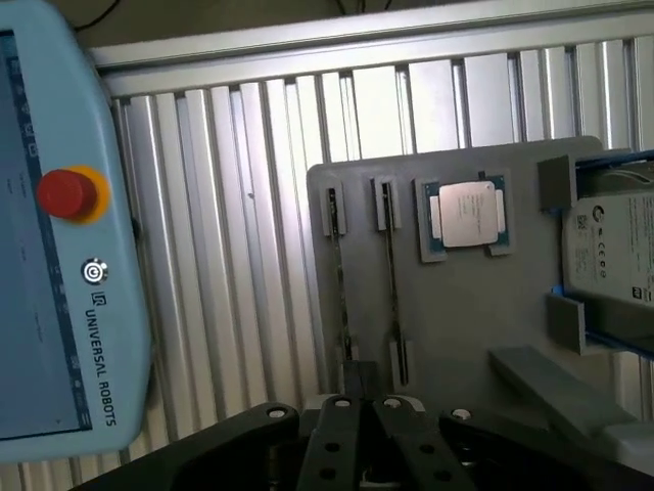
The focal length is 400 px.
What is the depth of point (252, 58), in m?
0.293
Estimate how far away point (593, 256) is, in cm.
24.5
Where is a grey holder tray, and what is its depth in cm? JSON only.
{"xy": [460, 327], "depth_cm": 28.8}
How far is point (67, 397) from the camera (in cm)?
27.0
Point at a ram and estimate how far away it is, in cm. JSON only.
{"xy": [342, 297], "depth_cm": 28.9}
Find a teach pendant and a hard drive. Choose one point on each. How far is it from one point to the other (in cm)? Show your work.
Teach pendant: pixel (61, 308), depth ≈ 26.4 cm
Hard drive: pixel (613, 251), depth ≈ 22.7 cm
Gap across the image ≈ 34.2 cm
Depth gap = 26.4 − 22.7 = 3.7 cm
Distance = √(gap across the image² + depth gap²) = √(34.2² + 3.7²) = 34.4 cm
